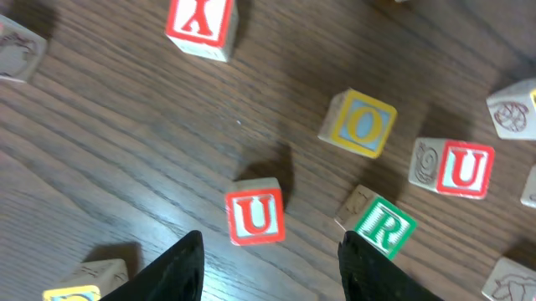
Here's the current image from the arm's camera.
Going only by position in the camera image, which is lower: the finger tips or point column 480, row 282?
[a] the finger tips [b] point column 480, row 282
[b]

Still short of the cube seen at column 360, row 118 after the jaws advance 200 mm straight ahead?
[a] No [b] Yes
[a]

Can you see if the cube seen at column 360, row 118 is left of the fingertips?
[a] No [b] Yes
[a]

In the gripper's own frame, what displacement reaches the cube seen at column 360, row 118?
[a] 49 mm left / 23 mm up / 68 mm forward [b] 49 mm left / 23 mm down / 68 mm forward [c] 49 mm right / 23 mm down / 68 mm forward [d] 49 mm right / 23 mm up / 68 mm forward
[d]

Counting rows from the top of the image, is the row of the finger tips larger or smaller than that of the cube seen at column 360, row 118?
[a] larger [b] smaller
[a]

